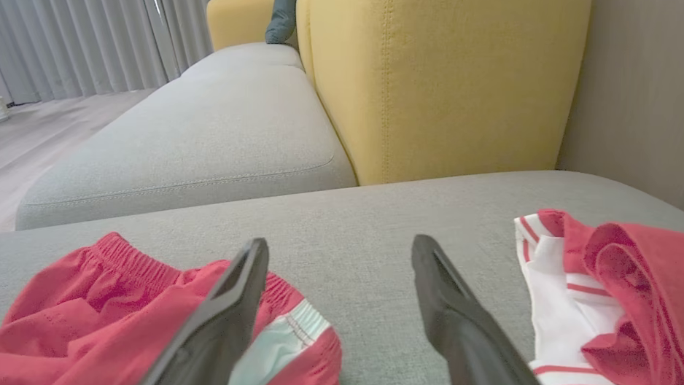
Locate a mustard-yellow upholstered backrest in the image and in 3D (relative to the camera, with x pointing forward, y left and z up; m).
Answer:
(451,52), at (0.462, -0.136, 0.174)

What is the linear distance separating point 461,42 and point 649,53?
21.4 cm

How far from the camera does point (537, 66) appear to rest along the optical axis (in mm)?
485

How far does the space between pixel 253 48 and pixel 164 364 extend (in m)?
2.311

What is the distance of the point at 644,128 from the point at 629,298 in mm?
365

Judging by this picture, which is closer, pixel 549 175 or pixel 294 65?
pixel 549 175

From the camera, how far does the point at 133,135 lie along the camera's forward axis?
27.08 inches

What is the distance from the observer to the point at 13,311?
0.627ft

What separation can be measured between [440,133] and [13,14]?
411.2cm

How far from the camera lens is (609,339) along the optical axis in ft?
0.559

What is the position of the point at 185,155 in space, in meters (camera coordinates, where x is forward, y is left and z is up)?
(0.598, 0.261, 0.061)

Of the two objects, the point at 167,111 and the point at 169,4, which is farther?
the point at 169,4

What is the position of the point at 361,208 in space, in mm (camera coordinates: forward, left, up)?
(356, -19, -17)

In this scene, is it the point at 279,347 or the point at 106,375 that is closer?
the point at 106,375

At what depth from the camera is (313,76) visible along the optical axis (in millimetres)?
1456

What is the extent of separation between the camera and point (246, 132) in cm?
66.1

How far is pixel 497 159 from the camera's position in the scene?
0.535 m

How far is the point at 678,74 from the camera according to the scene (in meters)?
0.395
